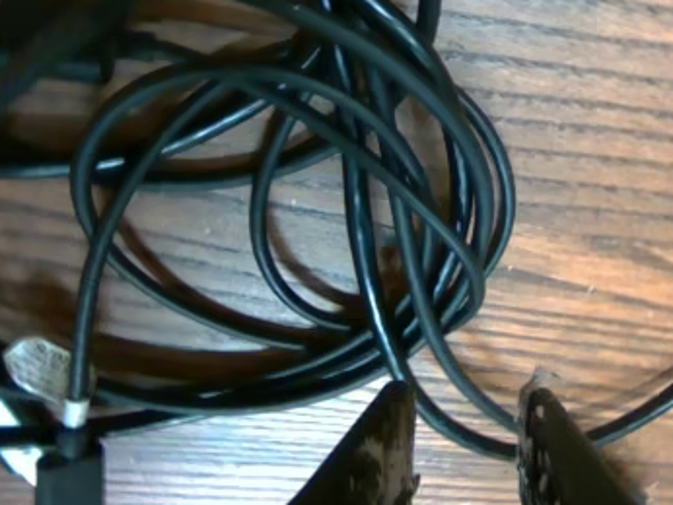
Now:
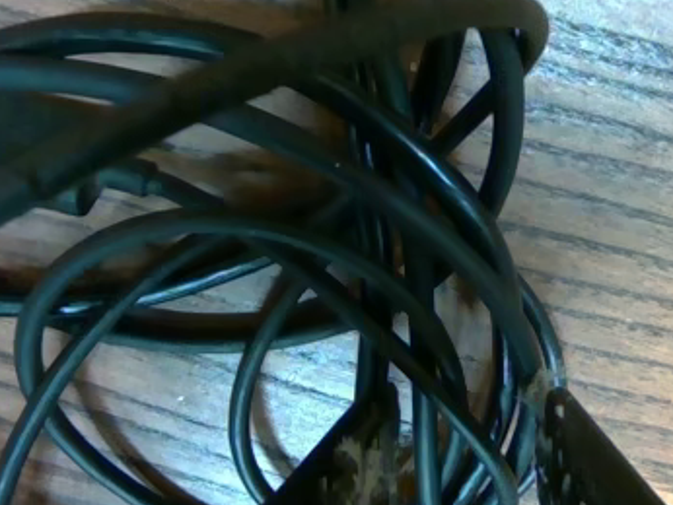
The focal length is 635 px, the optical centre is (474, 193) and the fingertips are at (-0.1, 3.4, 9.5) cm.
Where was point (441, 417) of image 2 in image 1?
[415, 215]
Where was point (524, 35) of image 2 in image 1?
out of view
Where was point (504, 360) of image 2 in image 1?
[458, 163]
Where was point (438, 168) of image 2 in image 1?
[380, 6]
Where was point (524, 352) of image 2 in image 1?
[474, 151]
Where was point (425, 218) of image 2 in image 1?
[380, 49]
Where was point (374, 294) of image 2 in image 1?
[349, 121]
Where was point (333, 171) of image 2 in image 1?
[302, 19]
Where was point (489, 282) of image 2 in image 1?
[439, 95]
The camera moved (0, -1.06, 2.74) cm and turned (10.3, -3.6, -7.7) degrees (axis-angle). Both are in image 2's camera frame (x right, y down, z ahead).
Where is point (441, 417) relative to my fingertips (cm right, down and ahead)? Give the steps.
Match in image 1: (415, 215)
Lens distortion: small
Corrected for the turn = (415, 215) rotated by (-10.3, 3.6, 7.7) degrees = (444, 325)
Parallax in y = 325 - 417 = -92 px
Pixels from centre = 325 - 193 = 132 px
Depth = (focal length · move down - pixels from centre · move ahead) / parallax = (635 · (-1.06) - 132 · 2.74) / (-92) = (-673.1 - 361.68) / (-92) = -1034.78 / (-92) = 11.2 cm
Right of the camera = (x - centre x) · depth / focal length = (441 - 474) · 11.2 / 635 = -0.6 cm
Down from the camera = (y - centre y) · depth / focal length = (417 - 193) · 11.2 / 635 = 4.0 cm
Offset = (right, down, depth) - fingertips = (-0.6, 4.0, 11.2) - (-0.1, 3.4, 9.5) = (-0.5, 0.6, 1.7) cm
Is that point where the fingertips would close? maybe
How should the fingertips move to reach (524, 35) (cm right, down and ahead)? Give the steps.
Match in image 1: out of view, so can't triangulate
Estimated depth ≈ 9.4 cm
Right of the camera = (x - centre x) · depth / focal length = (524 - 474) · 9.4 / 635 = 0.7 cm
Down from the camera = (y - centre y) · depth / focal length = (35 - 193) · 9.4 / 635 = -2.3 cm
Offset = (right, down, depth) - fingertips = (0.7, -2.3, 9.4) - (-0.1, 3.4, 9.5) = (0.8, -5.7, -0.1) cm
Is that point where the fingertips would close? no
